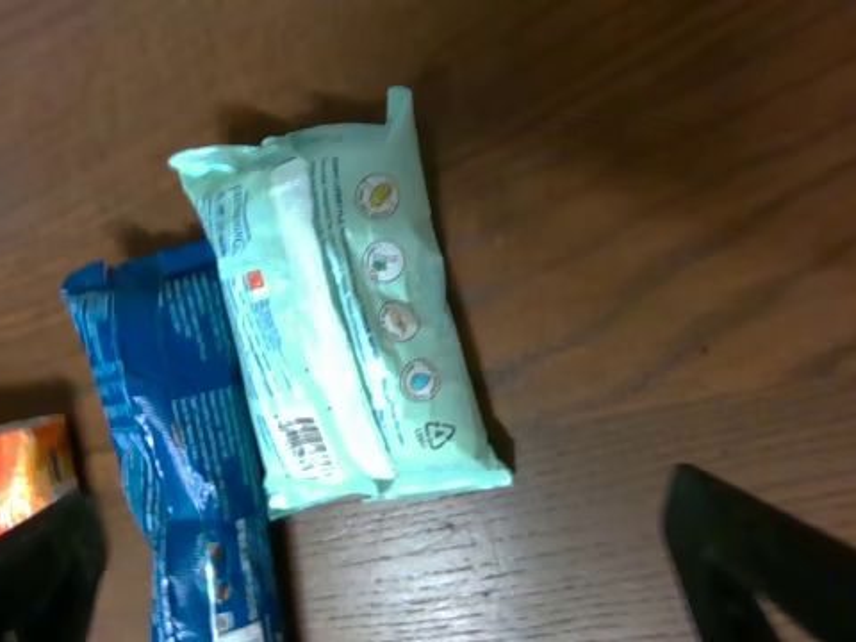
1. If this image were projected onto a thin screen and watched from behind the screen, would the green wipes pack appear to the right or left of the packet at 147,305?
left
2. If you kept only the pixel columns with index below width / 2, would the packet at 147,305 still be visible?
yes
